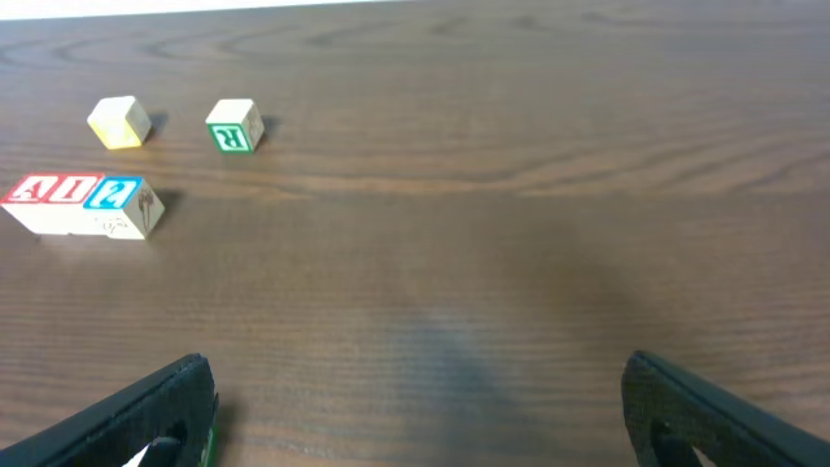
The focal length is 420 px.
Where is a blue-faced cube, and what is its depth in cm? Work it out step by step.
Position in the image: (122, 206)
Endpoints: (100, 182), (149, 232)
Apparent size = √((149 − 100)² + (232 − 182)²) = 70 px
Actual size ≈ 4.5 cm
Distance from the camera = focal length × actual size / apparent size = 420 × 4.5 / 70 = 27.0 cm
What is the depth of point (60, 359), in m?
0.231
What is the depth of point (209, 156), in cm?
34.0
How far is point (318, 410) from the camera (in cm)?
20.5
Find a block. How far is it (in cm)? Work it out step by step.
Position in the image: (119, 118)
Endpoints: (102, 98), (138, 146)
Apparent size = √((138 − 102)² + (146 − 98)²) = 60 px
Actual size ≈ 4.7 cm
Distance from the camera = focal length × actual size / apparent size = 420 × 4.7 / 60 = 32.9 cm
